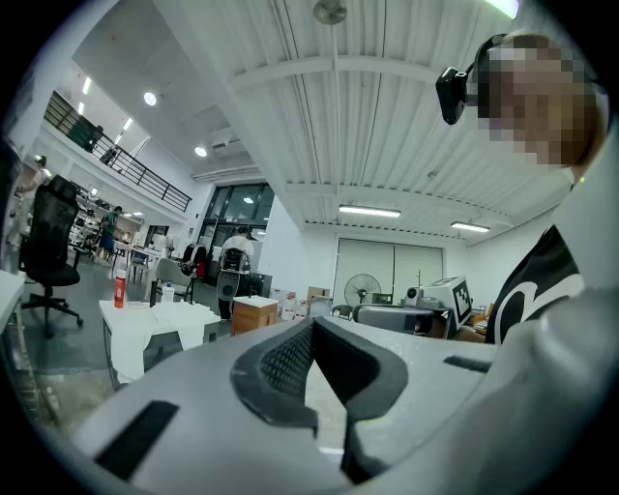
Estimate how far from the lens the spot at pixel (402,183) is. Give it in metres. Answer in a sentence. -> From the viewpoint of this photo, the spot at pixel (402,183) is 2.13 metres away.
whether the spot at pixel (291,118) is farther from the viewer than the spot at pixel (391,223)
Yes or no? -> No.
Find the real distance, not the image one, between the spot at pixel (402,183) and the spot at pixel (343,174). Give it in metres. Reply in plain English. -> Straight-line distance, the spot at pixel (402,183) to the spot at pixel (343,174): 1.03 metres.
The spot at pixel (229,136) — depth (metres)? Answer in a sentence. -> From where the picture was taken, the spot at pixel (229,136) is about 4.00 metres away.
How far does the spot at pixel (301,182) lie from the point of view of this shot (metres)? Answer in a sentence. -> The spot at pixel (301,182) has a depth from the camera of 2.63 metres.
How far away does the spot at pixel (343,174) sit from the point where this was shot (metres)? Answer in a sentence. -> From where the picture was taken, the spot at pixel (343,174) is about 2.25 metres away.
